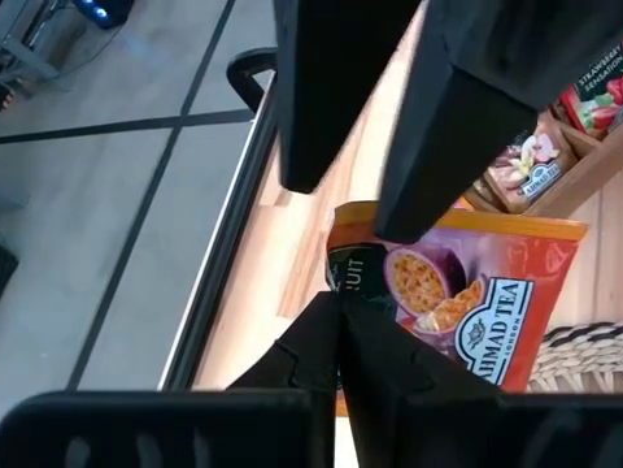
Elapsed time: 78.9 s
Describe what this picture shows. A black gripper is at an orange and purple Ahmad Tea sachet over a wooden table, with a wooden box of other sachets and part of a woven item on the right, and a grey tiled floor on the left.
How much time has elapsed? The elapsed time is 78.9 seconds.
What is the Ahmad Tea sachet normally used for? Making a cup of tea.
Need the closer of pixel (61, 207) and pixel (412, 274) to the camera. pixel (412, 274)
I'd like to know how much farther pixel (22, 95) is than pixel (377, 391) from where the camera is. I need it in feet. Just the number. 10.5
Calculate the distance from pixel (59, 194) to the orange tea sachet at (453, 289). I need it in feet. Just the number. 9.1
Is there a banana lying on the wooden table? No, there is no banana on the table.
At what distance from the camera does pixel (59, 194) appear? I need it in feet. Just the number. 8.0
